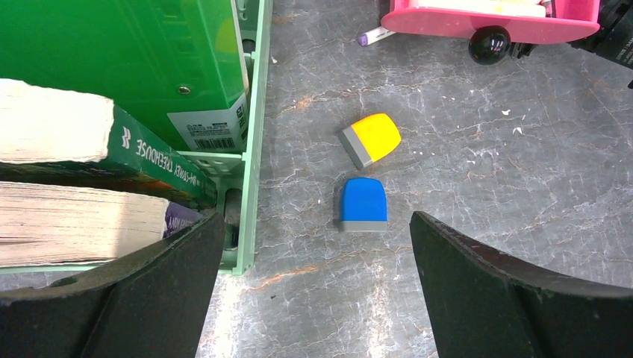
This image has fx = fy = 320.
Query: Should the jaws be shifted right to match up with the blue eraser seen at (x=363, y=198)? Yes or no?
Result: Yes.
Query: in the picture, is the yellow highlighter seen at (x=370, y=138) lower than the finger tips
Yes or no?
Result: No.
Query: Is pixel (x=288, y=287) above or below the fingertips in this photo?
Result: Below.
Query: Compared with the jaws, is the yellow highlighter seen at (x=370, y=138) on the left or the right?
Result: right
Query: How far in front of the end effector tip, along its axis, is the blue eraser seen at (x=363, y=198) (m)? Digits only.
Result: 0.100
